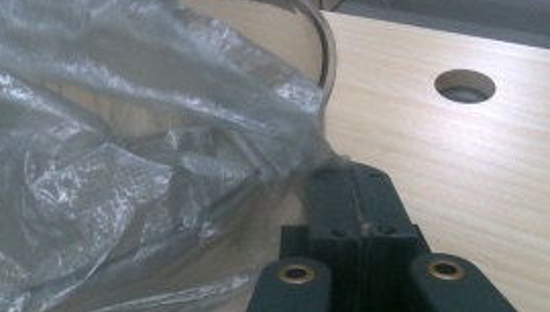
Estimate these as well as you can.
depth to the surface at <123, 96> (meters) ... 0.166
the surface at <436, 23> z-depth (meters) ... 1.705
the surface at <451, 96> depth (meters) ... 0.362
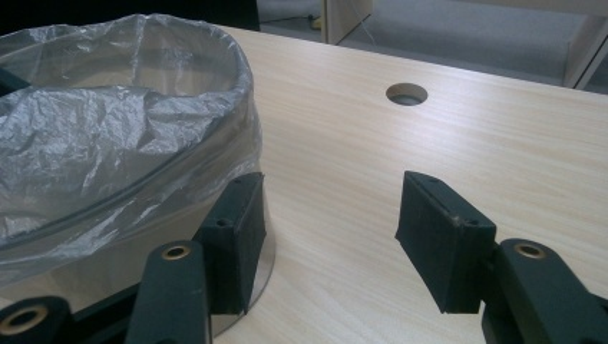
depth to the surface at <592, 70> (meters) ... 1.242
the surface at <181, 310> z-depth (meters) ... 0.045
the surface at <472, 142> depth (meters) ... 0.318
